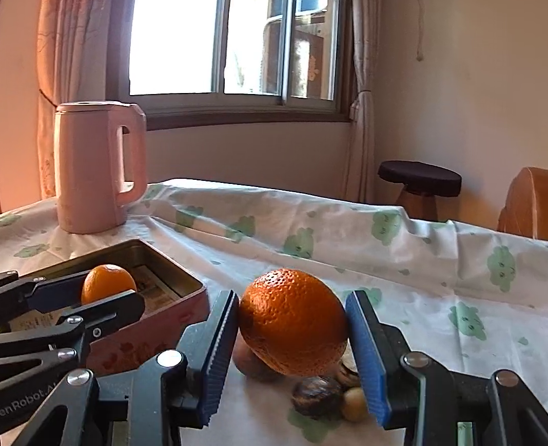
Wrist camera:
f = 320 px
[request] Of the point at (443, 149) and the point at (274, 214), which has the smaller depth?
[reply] The point at (274, 214)
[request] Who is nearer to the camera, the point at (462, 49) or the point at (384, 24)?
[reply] The point at (462, 49)
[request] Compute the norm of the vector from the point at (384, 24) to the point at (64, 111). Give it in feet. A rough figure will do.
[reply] About 9 feet
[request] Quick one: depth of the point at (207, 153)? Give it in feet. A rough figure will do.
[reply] About 5 feet
